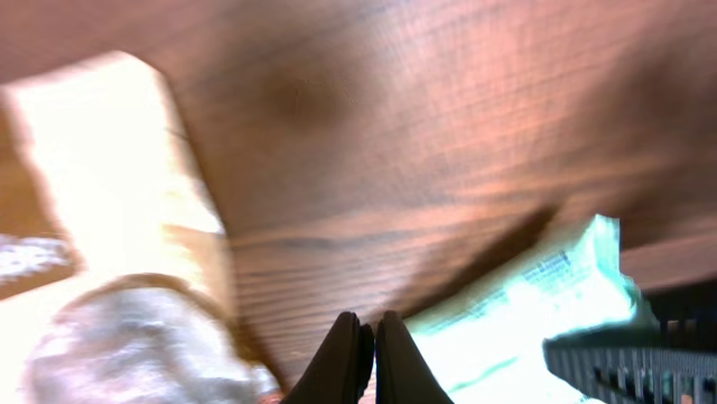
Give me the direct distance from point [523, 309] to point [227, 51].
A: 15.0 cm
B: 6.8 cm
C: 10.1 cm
A
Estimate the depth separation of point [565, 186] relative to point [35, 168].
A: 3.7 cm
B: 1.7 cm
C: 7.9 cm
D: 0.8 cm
A
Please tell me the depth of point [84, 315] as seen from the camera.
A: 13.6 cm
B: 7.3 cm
A
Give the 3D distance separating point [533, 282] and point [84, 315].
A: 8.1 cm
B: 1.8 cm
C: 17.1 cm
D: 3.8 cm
C
